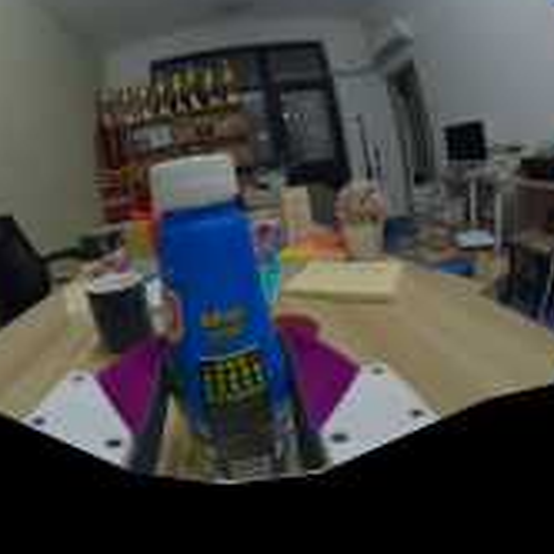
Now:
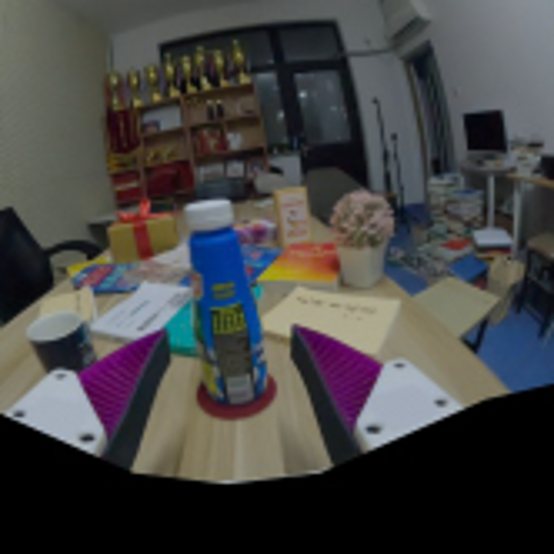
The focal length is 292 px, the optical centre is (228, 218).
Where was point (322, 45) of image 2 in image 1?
[307, 65]
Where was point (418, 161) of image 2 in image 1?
[401, 175]
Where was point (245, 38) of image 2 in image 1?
[233, 58]
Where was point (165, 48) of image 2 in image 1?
[155, 67]
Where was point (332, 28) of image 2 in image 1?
[317, 49]
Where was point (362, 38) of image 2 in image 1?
[346, 58]
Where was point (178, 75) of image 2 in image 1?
[169, 93]
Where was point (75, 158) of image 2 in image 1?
[68, 171]
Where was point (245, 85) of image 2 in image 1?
[233, 104]
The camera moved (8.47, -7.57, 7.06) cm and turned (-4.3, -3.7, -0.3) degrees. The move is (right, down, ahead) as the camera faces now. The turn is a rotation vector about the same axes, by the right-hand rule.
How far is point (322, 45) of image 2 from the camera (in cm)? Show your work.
Match in image 1: (307, 65)
Lens distortion: too large to triangulate
Depth by eye ≈ 318.3 cm
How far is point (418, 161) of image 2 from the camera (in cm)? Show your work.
Match in image 1: (401, 175)
Lens distortion: too large to triangulate
Depth by eye ≈ 336.3 cm
